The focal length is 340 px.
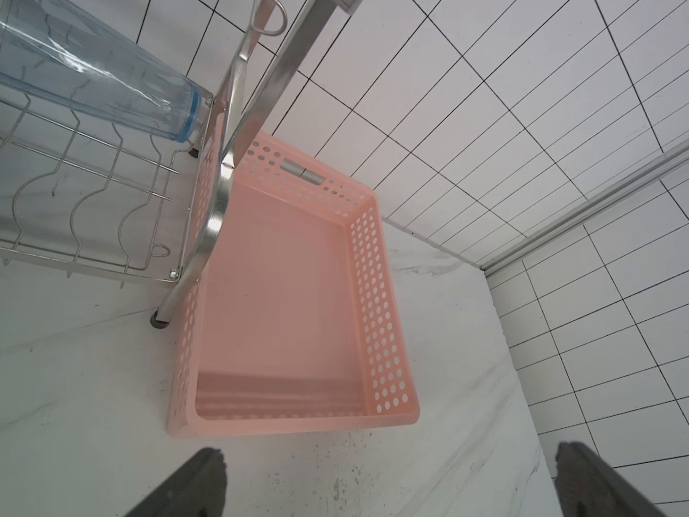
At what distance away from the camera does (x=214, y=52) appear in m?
0.47

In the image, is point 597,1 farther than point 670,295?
No

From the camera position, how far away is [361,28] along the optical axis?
44.5cm

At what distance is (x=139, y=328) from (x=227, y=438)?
128 mm

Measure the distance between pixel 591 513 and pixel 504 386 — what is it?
755 mm

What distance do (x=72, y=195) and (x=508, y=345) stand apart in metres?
0.85

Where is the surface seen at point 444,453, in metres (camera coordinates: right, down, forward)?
(0.156, 0.282, 0.517)

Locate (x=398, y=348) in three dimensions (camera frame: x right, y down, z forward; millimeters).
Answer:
(72, 108, 436)

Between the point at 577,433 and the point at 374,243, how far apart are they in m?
0.58

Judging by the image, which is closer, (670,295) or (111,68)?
(111,68)

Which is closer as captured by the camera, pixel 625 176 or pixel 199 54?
pixel 199 54

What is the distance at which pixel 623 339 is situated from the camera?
0.65 m

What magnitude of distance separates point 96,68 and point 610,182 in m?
0.89

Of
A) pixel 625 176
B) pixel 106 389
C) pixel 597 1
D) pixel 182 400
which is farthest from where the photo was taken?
pixel 625 176

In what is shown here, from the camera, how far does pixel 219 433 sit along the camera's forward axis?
10.27 inches

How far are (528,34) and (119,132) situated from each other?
1.767ft

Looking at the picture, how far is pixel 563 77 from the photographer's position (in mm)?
520

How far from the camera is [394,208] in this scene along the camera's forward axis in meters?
0.72

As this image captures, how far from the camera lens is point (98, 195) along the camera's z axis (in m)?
0.37

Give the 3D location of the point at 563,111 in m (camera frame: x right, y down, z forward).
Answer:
(0.380, -0.238, 0.566)

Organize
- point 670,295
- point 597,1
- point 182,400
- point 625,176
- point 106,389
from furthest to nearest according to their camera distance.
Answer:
point 625,176 → point 670,295 → point 597,1 → point 106,389 → point 182,400

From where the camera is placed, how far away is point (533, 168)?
0.66 meters

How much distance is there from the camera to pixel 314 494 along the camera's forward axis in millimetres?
368
